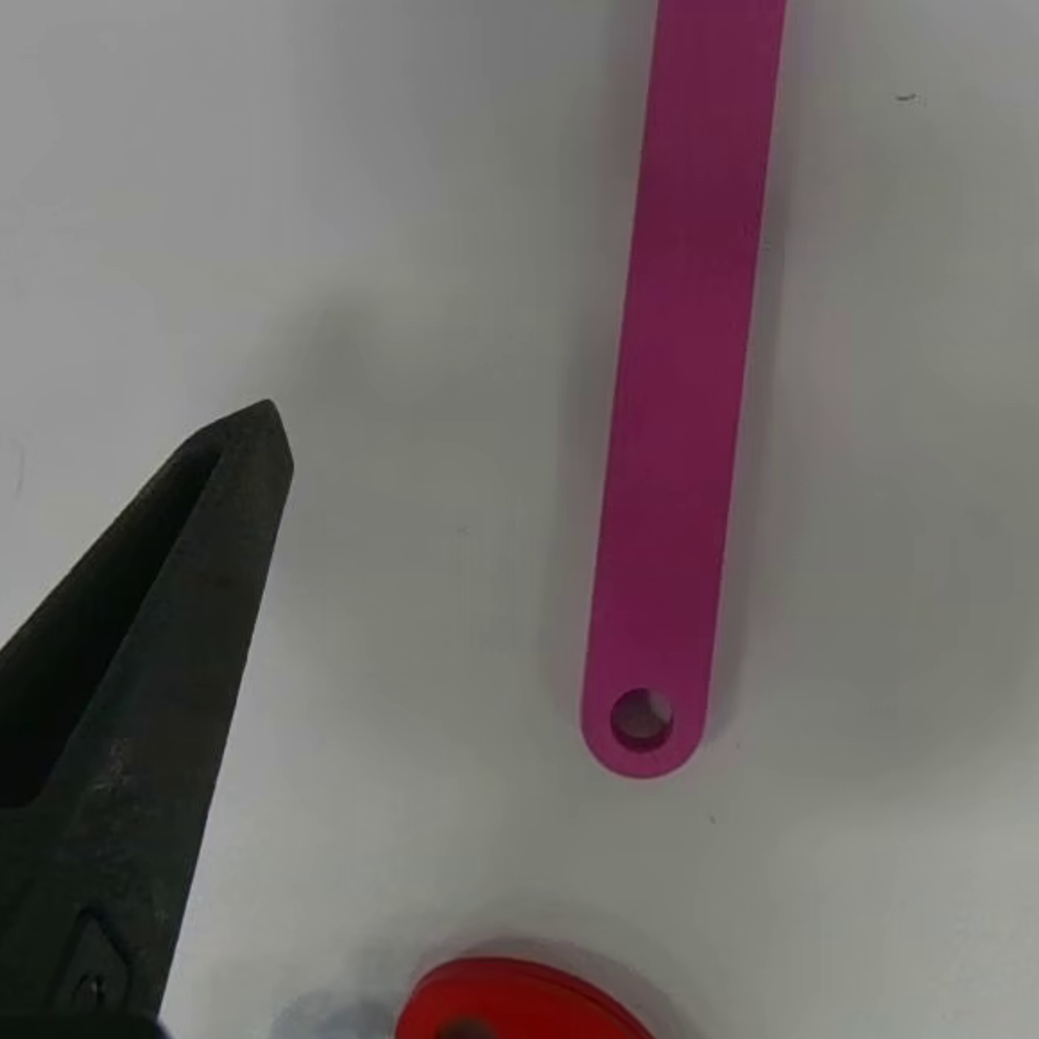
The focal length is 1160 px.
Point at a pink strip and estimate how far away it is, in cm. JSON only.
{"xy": [721, 4], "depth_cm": 16.2}
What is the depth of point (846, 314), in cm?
17.2
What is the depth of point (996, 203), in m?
0.172
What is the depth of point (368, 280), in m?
0.172
